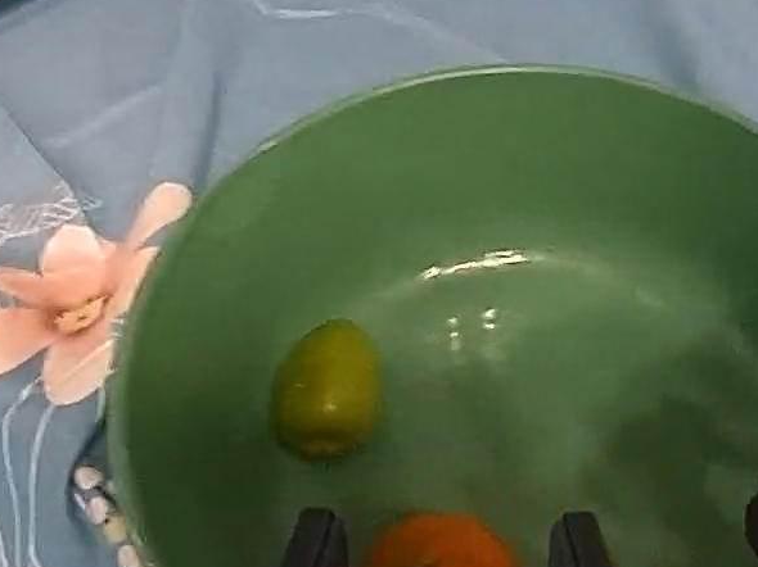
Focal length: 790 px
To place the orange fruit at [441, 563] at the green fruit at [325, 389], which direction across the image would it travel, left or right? Left.
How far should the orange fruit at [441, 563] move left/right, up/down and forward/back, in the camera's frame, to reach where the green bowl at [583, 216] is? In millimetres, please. Right by 47mm / up by 96mm / forward by 79mm.
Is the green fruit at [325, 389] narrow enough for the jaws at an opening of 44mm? Yes.
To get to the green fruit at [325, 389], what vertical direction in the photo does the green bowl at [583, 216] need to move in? Down.
